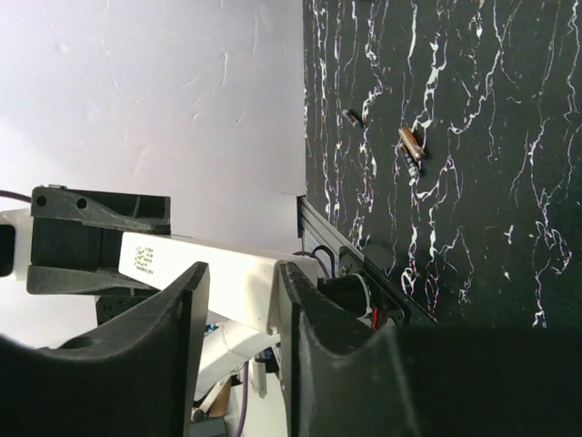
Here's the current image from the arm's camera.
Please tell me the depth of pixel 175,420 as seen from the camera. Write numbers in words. four inches
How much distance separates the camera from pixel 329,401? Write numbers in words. two inches
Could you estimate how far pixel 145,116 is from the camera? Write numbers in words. twenty-eight inches
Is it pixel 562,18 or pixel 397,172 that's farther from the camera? pixel 397,172
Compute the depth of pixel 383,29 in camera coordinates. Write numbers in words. eighteen inches
